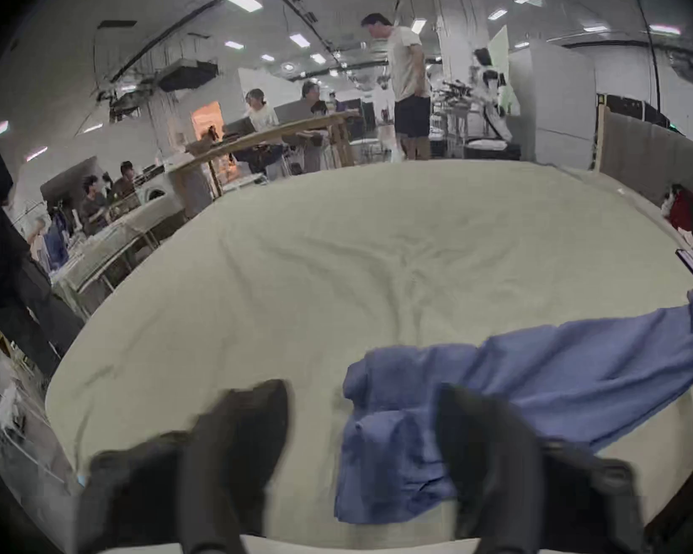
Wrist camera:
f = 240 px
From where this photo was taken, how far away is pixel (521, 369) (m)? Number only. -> 0.14
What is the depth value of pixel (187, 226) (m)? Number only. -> 0.81
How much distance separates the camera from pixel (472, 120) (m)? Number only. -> 2.74
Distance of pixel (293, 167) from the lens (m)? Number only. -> 2.71
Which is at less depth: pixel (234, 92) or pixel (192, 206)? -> pixel (192, 206)
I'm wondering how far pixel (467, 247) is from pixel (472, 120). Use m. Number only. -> 3.72
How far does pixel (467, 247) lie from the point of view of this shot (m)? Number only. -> 0.35
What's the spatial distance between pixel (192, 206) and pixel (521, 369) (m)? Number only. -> 2.66
